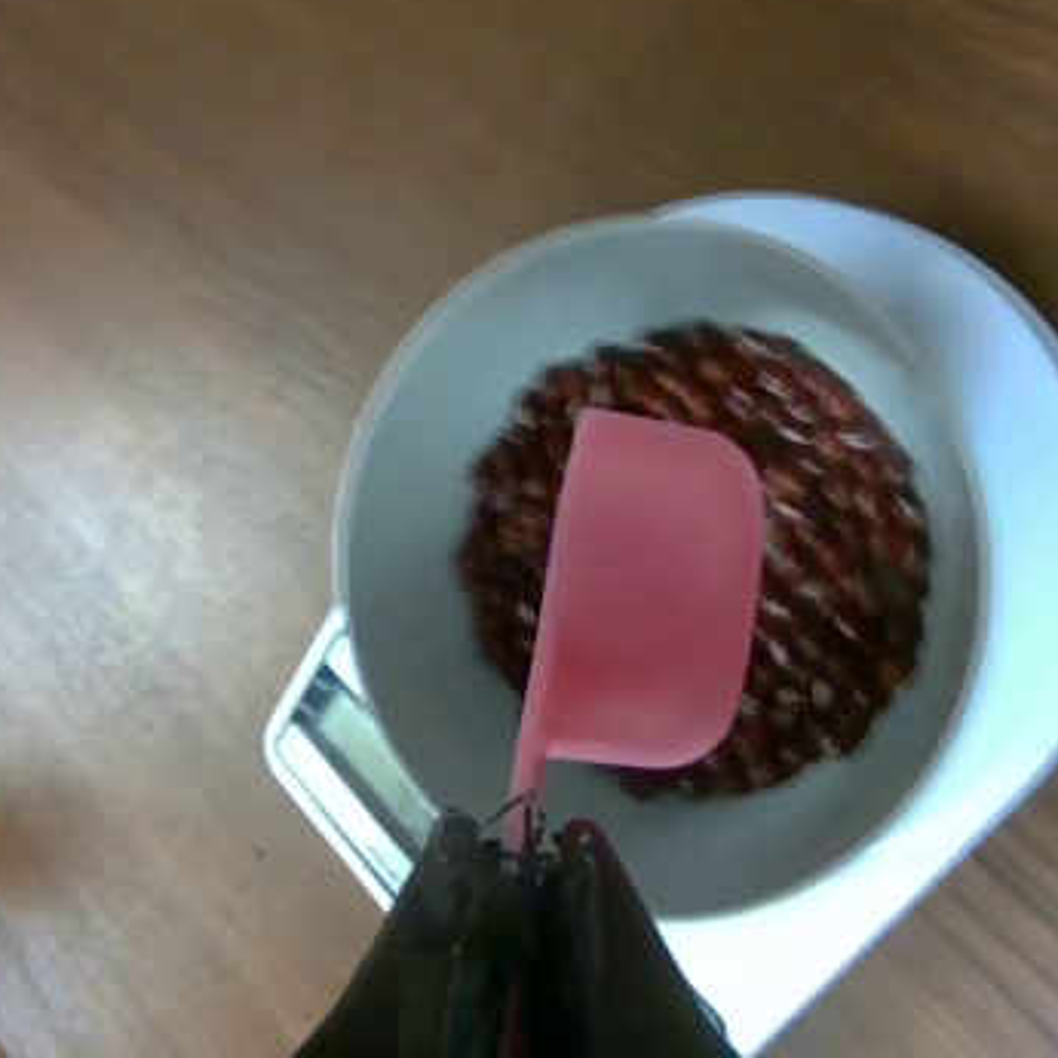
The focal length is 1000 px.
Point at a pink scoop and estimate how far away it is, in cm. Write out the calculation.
Pixel: (657, 522)
Endpoints: (622, 764), (678, 428)
Span in the image = √((678 − 622)² + (764 − 428)²) = 341 px
Physical span ≈ 4.3 cm
Depth = focal length × physical span ÷ span in the image = 1000 × 4.3 ÷ 341 = 12.6 cm
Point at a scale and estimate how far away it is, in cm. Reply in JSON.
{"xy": [768, 952], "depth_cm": 22.2}
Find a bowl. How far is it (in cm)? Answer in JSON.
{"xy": [617, 277], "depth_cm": 18.9}
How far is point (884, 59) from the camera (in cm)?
23.7
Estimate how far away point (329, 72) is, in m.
0.315
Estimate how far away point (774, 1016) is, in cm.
22.2
